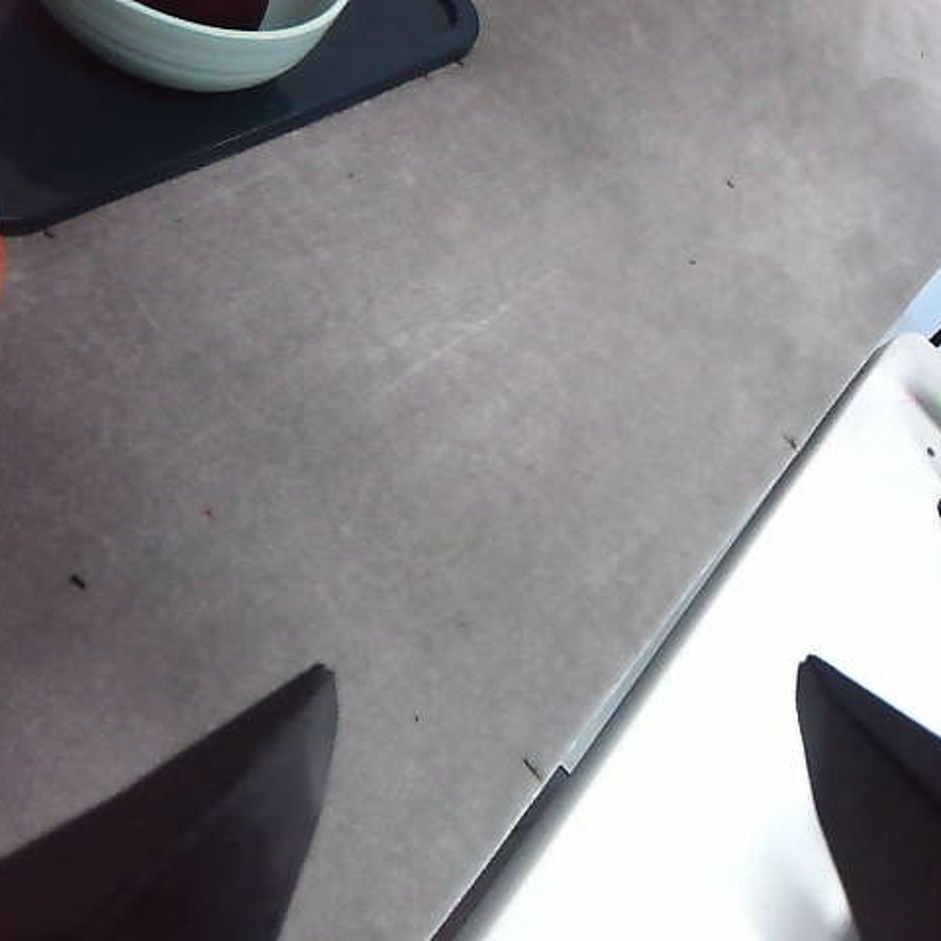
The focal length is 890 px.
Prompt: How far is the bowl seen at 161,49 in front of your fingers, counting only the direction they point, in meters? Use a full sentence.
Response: In the gripper's forward direction, the gap from the tips to the bowl seen at 161,49 measures 0.227m.

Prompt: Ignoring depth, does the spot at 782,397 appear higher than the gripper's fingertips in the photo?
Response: Yes.

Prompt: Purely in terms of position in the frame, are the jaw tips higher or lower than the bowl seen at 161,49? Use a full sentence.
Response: In the frame, the jaw tips appear lower than the bowl seen at 161,49.

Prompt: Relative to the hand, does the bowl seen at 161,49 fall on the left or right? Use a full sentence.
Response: To center on the bowl seen at 161,49, the arm must translate left.

